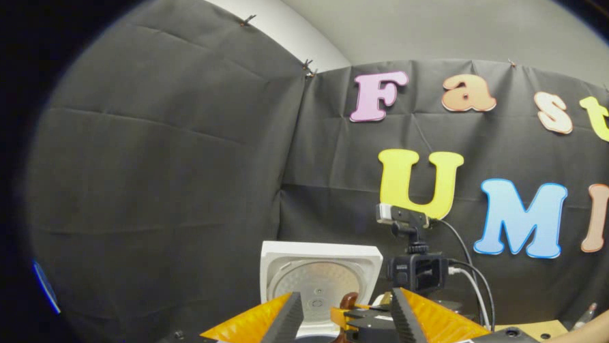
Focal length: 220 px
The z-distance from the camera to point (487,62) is 68.5 cm.
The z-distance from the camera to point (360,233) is 87.2 cm.
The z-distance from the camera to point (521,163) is 52.7 cm.
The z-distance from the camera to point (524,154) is 52.4 cm.
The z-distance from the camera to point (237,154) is 97.7 cm.
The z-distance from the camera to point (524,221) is 46.0 cm.
